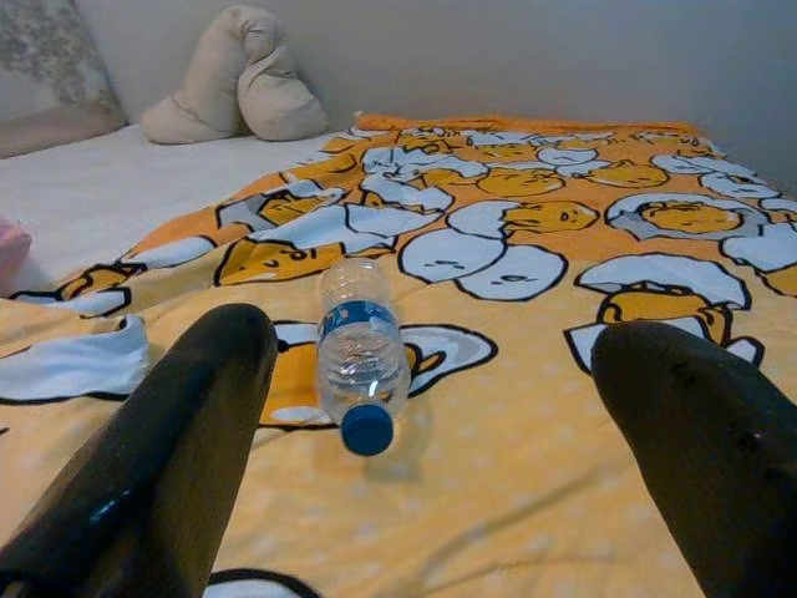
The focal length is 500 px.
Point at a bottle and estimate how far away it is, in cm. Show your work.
Pixel: (364, 370)
Opposite edges: (318, 356), (406, 356)
Size in the image = 406 - 318 = 88 px
Physical size ≈ 5.7 cm
Distance from the camera = focal length × physical size / size in the image = 500 × 5.7 / 88 = 32.4 cm
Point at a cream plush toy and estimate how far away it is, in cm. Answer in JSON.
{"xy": [242, 80], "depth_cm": 121.8}
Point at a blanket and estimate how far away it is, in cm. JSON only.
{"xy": [518, 236], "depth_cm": 58.3}
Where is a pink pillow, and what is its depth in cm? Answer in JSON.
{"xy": [15, 242], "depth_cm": 44.2}
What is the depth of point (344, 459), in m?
0.29
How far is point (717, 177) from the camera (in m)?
0.77
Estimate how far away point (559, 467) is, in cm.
28.1
